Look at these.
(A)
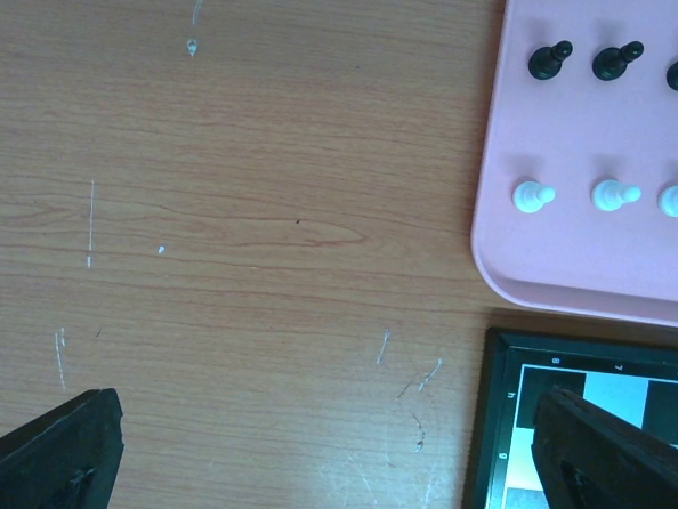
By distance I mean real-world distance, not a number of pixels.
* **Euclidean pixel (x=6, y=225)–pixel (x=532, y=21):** 12 inches
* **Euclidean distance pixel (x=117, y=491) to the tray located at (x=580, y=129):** 12 inches
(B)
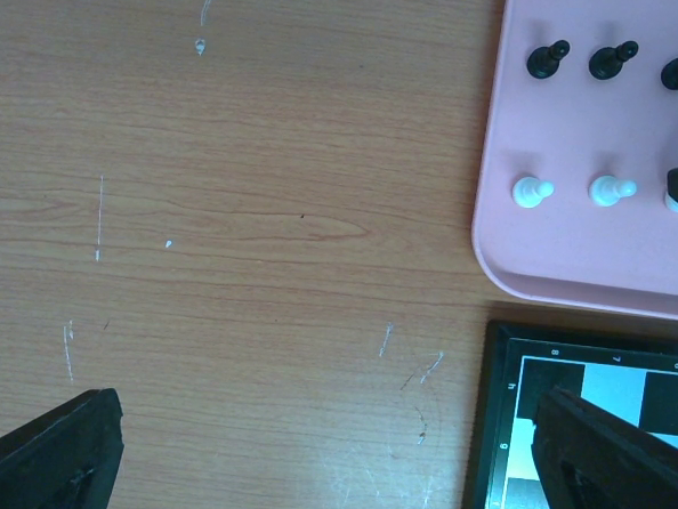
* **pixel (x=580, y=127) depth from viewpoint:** 9 inches
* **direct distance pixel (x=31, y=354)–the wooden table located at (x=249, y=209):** 6 inches
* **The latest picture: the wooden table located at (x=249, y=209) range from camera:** 9 inches
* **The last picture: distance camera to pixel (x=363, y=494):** 10 inches
